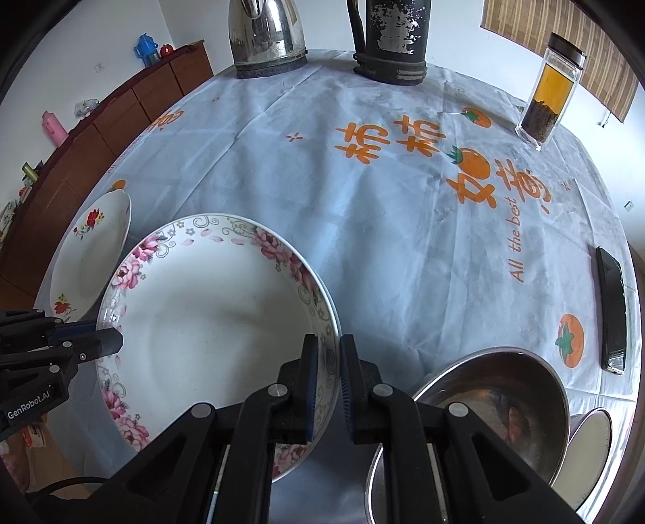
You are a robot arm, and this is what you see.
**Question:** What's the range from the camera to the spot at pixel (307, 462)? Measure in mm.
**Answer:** Around 129mm.

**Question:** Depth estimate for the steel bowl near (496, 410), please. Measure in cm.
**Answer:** The camera is 10.3cm from the steel bowl near (496, 410).

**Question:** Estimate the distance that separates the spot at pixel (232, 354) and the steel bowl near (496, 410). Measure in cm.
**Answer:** The distance is about 17.4cm.

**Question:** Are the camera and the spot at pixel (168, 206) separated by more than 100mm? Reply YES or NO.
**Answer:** YES

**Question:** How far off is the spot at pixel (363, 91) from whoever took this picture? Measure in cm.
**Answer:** It's roughly 30.3cm from the lens.

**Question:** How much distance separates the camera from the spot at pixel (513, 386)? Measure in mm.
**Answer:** Depth: 98mm.

